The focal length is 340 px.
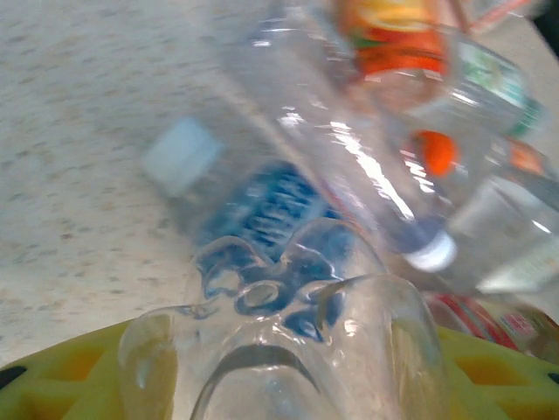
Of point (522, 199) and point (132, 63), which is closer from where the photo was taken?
point (132, 63)

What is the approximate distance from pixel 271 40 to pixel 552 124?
43.5 centimetres

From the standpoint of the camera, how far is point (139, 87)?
16.8cm

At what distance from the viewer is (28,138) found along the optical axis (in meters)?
0.143

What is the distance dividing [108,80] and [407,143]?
16.0 cm

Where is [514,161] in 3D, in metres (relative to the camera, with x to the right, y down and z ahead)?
(0.168, -0.034, 0.241)

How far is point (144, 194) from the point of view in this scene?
6.49 inches

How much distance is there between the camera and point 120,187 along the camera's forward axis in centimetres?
15.9

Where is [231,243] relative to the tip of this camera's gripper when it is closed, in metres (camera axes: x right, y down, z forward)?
(-0.019, -0.021, 0.035)

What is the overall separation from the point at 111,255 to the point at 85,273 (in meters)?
0.013

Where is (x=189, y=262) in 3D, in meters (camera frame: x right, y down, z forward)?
(-0.046, 0.027, 0.173)

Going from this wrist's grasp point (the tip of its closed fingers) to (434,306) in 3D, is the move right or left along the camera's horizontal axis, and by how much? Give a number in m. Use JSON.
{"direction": "right", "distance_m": 0.089}

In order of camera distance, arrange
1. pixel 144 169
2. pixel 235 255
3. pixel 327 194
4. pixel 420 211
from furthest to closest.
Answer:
pixel 327 194, pixel 420 211, pixel 144 169, pixel 235 255

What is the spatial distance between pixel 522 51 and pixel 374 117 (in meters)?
0.347

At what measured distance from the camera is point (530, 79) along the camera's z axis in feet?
1.317

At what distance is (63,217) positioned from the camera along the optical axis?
146mm

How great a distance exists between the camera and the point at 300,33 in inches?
6.36

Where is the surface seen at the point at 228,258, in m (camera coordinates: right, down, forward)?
(-0.019, 0.018, 0.124)

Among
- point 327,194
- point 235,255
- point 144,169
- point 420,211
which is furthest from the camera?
point 327,194

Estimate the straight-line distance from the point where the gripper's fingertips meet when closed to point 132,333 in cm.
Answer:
3.9

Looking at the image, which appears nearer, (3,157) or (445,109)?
(3,157)

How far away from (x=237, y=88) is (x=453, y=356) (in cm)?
17.3

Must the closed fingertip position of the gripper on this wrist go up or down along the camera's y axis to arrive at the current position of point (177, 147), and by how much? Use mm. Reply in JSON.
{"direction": "up", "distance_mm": 58}

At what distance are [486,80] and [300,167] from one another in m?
0.143

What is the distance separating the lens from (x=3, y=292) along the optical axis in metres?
0.134

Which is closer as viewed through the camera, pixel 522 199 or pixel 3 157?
pixel 3 157

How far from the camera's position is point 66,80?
152mm
